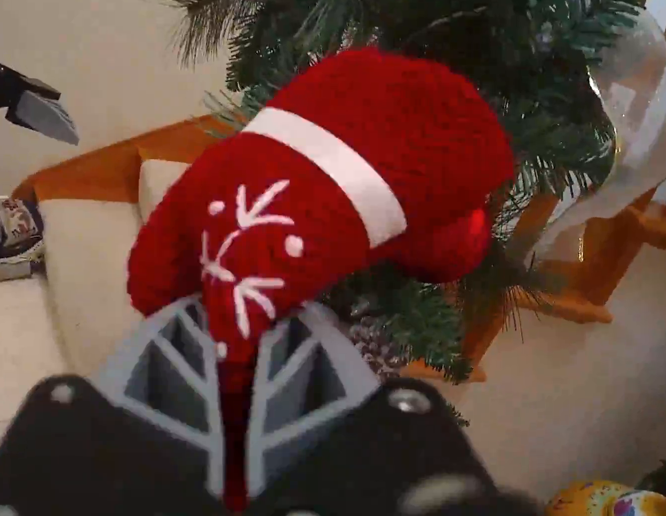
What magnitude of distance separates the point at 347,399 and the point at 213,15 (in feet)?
1.421

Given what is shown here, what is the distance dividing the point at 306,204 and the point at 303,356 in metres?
0.029

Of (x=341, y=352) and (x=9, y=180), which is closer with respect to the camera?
(x=341, y=352)

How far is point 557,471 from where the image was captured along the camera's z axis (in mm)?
1153

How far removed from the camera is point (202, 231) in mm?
100

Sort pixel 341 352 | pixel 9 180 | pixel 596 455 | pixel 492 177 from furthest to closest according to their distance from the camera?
pixel 9 180
pixel 596 455
pixel 492 177
pixel 341 352

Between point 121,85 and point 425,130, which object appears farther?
point 121,85

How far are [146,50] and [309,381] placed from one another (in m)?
1.701

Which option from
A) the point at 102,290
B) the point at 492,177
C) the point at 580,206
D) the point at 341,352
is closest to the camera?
the point at 341,352

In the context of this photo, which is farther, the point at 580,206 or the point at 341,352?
the point at 580,206

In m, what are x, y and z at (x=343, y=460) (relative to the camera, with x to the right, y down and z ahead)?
(0.002, 0.027, 0.068)

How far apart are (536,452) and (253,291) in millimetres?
1210

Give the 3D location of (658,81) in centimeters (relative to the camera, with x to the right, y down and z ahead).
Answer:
(19.8, -9.8, 28.0)

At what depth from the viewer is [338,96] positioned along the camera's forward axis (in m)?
0.109

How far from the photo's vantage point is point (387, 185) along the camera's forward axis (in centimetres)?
10.6

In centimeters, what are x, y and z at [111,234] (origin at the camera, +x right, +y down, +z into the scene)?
(-74.7, -6.0, 157.0)

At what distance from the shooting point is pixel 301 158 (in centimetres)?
10.2

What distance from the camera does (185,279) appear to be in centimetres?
10.7

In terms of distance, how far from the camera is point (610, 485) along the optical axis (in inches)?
15.90

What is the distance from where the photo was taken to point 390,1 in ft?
0.921

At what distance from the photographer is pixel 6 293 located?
1.372 metres

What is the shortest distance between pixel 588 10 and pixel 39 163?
1.745m

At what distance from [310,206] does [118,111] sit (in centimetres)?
174.2
